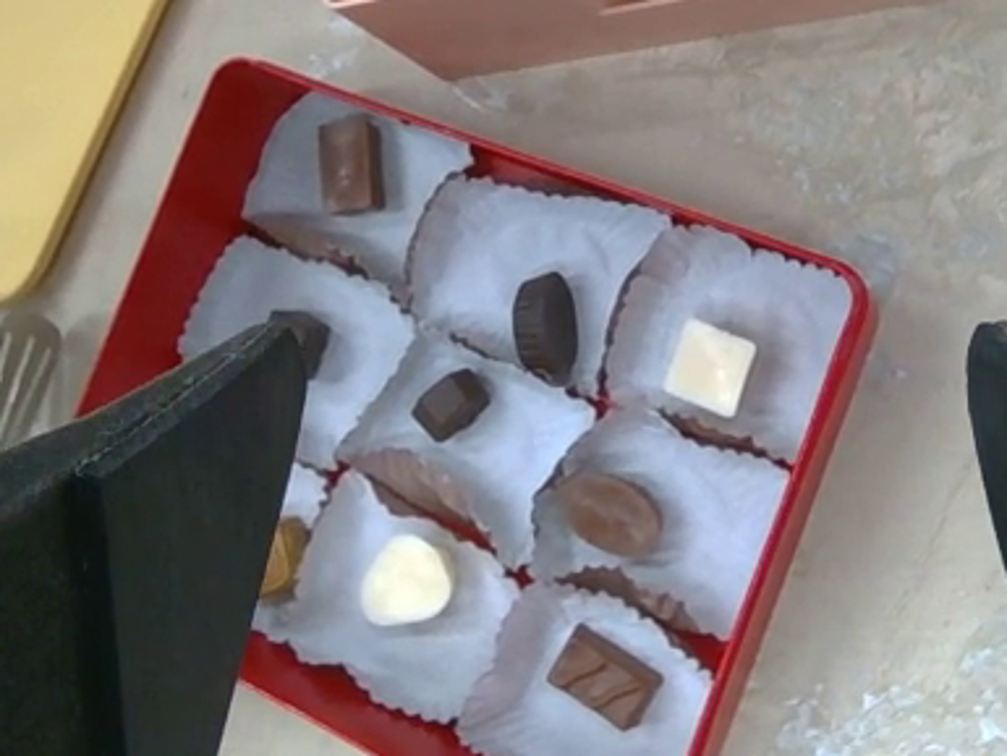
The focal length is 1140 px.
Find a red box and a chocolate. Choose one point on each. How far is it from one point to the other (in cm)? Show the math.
Red box: pixel (257, 90), depth ≈ 43.0 cm
Chocolate: pixel (602, 673), depth ≈ 38.6 cm
Difference in the image plane ≈ 24.3 cm
Depth difference = 43.0 - 38.6 = 4.4 cm
Distance = sqrt(difference in the image plane^2 + depth difference^2) = sqrt(24.3^2 + 4.4^2) = 24.7 cm
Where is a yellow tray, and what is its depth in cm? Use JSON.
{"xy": [9, 14], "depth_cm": 51.5}
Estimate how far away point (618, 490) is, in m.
0.392
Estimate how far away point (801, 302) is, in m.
0.385
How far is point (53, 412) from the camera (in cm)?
47.8
